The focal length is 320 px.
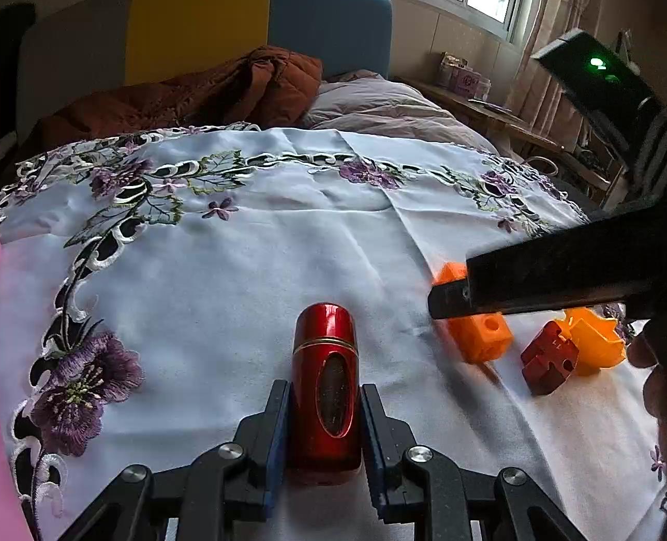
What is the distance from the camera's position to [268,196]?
23.5 centimetres

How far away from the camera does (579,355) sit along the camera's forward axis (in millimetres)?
167

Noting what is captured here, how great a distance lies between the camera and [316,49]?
0.746 meters

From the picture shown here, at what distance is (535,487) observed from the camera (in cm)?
5.4

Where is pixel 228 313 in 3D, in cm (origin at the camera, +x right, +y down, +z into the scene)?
(-5.0, 2.0, 14.7)

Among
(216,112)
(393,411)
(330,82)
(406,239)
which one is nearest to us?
(393,411)

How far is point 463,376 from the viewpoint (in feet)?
0.474

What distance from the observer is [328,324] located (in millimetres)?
125

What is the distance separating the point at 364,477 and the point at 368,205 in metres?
0.200

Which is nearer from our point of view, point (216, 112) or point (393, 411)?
point (393, 411)

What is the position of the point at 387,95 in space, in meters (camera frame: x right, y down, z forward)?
(0.111, -0.361, 0.574)

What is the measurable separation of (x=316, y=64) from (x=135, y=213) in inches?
24.84

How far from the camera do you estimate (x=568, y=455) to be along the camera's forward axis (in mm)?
113

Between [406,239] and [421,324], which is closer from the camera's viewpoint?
[421,324]

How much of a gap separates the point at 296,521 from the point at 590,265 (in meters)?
0.121

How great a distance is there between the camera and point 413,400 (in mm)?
130

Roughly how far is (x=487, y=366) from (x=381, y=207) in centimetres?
15.2

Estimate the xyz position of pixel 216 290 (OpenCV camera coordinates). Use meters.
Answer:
(-0.060, 0.009, 0.156)

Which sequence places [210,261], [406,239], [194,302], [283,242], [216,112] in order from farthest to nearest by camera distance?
[216,112], [406,239], [283,242], [210,261], [194,302]

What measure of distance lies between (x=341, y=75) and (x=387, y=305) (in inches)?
33.64

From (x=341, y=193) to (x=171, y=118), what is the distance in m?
0.416

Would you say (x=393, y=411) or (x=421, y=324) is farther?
(x=421, y=324)

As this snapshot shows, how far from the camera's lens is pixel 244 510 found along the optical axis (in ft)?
0.187
